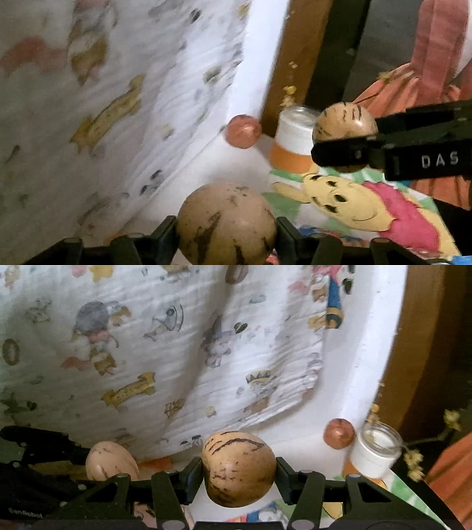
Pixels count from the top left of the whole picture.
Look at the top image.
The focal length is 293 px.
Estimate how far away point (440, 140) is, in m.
0.12
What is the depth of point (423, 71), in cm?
63.3
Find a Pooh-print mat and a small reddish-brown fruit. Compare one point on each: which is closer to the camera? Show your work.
Pooh-print mat: at (360, 201), depth ≈ 46.4 cm
Small reddish-brown fruit: at (243, 131), depth ≈ 52.7 cm
Depths: 46.4 < 52.7
Answer: Pooh-print mat
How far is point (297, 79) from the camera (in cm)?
54.1
